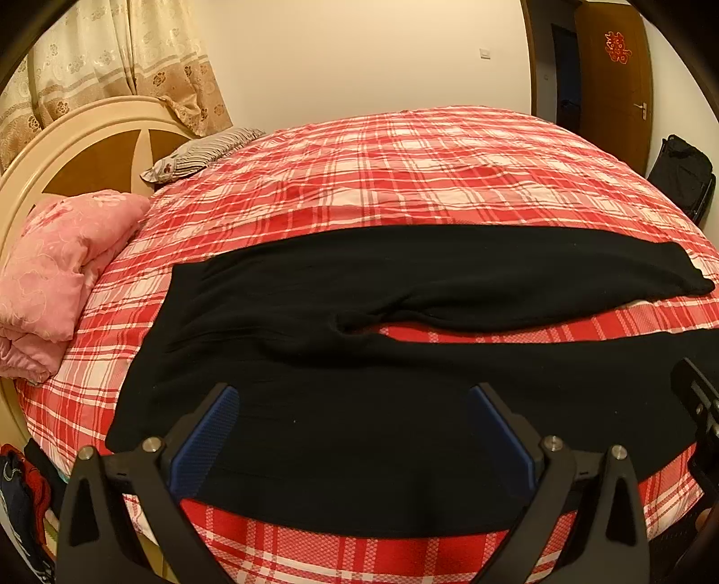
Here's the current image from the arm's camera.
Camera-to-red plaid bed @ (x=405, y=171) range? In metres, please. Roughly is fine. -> 0.47
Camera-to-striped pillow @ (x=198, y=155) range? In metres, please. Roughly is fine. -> 0.90
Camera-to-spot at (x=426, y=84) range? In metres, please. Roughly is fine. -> 1.50
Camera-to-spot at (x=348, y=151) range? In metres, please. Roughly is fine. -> 0.60
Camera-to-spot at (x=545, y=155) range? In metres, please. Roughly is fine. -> 0.47
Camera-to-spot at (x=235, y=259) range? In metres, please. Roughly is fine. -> 0.32
